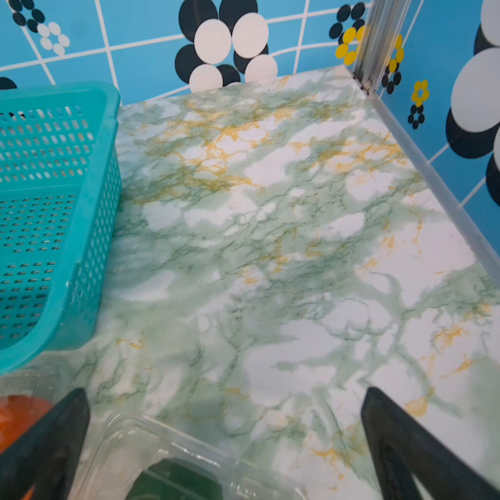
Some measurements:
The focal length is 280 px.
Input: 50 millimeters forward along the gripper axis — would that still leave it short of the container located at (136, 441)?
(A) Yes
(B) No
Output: (A) Yes
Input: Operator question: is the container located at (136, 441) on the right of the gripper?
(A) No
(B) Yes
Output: (A) No
